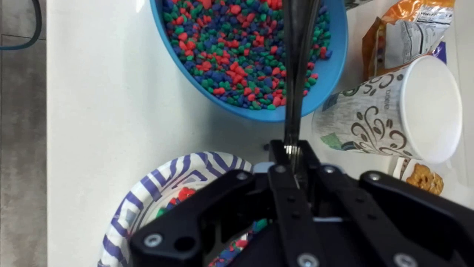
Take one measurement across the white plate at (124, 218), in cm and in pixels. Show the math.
True size ≈ 10.5 cm
Opposite edges: (101, 246), (225, 153)
Apparent size = √((225 − 101)² + (246 − 153)²) = 155 px
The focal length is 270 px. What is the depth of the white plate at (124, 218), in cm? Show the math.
Depth = focal length × true size / apparent size = 270 × 10.5 / 155 = 18.3 cm
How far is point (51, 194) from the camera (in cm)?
19.2
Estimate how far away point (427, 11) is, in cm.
33.1
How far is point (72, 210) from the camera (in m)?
0.20
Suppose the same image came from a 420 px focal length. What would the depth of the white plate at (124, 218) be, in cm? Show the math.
Depth = focal length × true size / apparent size = 420 × 10.5 / 155 = 28.5 cm
